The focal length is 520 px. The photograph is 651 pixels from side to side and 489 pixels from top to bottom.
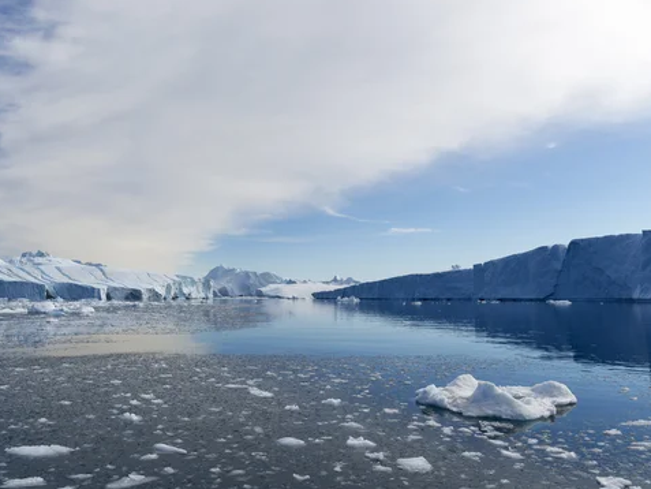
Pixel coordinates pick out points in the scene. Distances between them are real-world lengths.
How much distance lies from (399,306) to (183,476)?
58.8 metres

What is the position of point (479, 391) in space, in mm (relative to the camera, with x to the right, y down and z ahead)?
(2867, 2748, 9760)

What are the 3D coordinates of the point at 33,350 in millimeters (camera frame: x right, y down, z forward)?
(-9865, 3580, 16743)

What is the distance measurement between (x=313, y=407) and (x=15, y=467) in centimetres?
501

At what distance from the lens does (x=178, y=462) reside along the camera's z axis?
6.42 metres

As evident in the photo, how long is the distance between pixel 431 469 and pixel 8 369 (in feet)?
37.7

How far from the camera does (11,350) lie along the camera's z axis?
54.6 feet

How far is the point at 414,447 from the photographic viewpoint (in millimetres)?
7321

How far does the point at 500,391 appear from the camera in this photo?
31.3 feet

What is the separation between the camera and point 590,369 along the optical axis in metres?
15.0

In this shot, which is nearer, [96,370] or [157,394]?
[157,394]

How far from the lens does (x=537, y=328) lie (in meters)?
29.5

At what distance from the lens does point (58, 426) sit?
7.78m

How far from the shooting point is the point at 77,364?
552 inches

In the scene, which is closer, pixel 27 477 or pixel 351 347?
pixel 27 477

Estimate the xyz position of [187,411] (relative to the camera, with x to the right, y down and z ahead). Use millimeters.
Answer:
(-2463, 2989, 8995)

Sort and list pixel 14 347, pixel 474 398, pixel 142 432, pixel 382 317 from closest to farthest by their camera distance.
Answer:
pixel 142 432 → pixel 474 398 → pixel 14 347 → pixel 382 317

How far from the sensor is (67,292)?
68522mm

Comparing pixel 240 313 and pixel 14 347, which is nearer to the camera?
pixel 14 347

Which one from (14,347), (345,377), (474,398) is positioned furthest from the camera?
(14,347)

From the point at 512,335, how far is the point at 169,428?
2104 cm

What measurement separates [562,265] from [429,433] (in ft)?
209

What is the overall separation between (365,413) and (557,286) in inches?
2524
